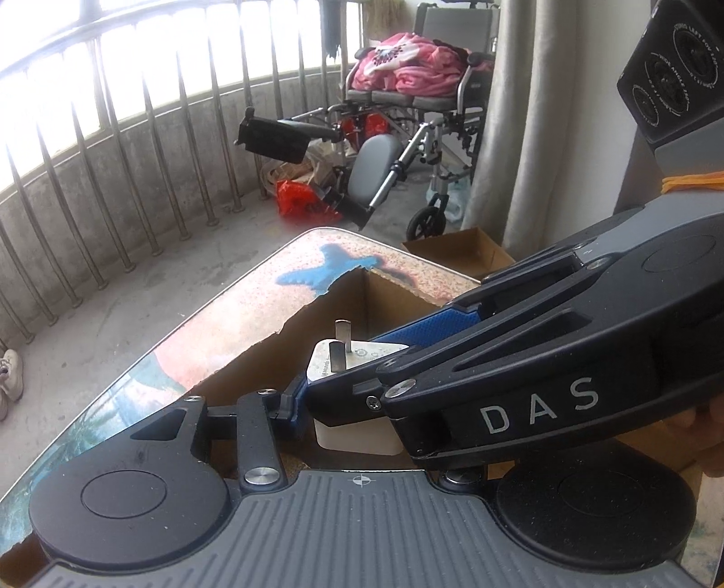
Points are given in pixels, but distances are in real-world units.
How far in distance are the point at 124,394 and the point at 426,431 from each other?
27.7 cm

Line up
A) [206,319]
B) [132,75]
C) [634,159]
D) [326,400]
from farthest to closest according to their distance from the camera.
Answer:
[132,75] → [634,159] → [206,319] → [326,400]

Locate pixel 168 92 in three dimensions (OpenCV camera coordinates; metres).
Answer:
(-0.789, -0.808, 0.995)

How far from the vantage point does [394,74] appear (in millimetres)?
903

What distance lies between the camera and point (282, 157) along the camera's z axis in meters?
0.928

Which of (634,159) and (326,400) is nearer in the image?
(326,400)

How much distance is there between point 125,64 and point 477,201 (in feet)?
4.553

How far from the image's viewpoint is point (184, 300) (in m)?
1.028

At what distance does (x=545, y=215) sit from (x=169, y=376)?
1051 millimetres

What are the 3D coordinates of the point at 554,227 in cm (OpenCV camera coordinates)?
(60.4, -22.0, 96.1)

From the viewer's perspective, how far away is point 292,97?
57.19 inches

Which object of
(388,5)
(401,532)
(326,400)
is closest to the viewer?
(401,532)

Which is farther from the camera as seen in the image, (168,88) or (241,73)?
(241,73)

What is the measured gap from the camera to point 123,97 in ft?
2.826

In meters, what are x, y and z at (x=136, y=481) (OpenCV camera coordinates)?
(-0.046, 0.037, 0.048)

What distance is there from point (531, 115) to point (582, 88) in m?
0.197

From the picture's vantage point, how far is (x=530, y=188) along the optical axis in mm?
854

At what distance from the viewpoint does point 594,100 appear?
65.9 cm

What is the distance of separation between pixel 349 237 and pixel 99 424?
1.105ft

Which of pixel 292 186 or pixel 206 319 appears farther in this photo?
pixel 292 186

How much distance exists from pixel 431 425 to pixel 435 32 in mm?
1604

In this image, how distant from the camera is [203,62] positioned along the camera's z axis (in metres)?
1.033

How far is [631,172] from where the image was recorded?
71.2 centimetres
